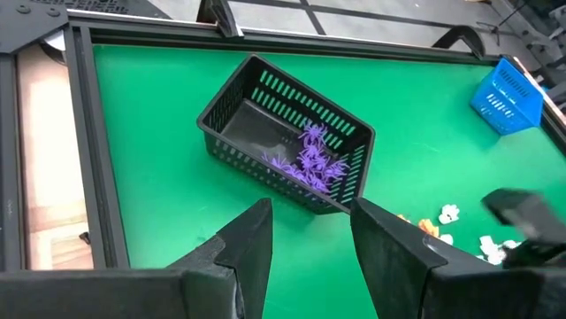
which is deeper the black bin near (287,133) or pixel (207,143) the black bin near (287,133)
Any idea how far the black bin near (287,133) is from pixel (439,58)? 46 cm
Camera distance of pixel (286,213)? 27 cm
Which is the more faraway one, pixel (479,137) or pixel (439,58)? pixel (439,58)
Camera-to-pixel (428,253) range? 6 cm
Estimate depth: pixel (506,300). 4 cm
